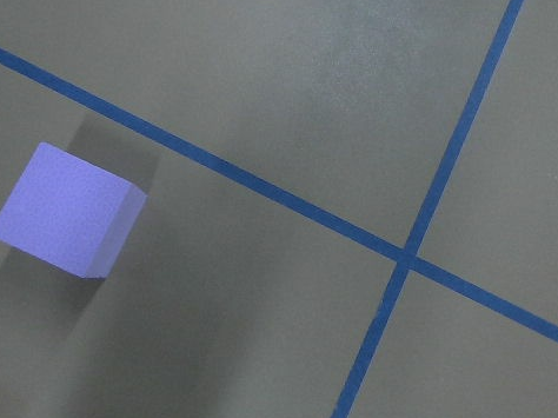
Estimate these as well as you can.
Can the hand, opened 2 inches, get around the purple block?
no
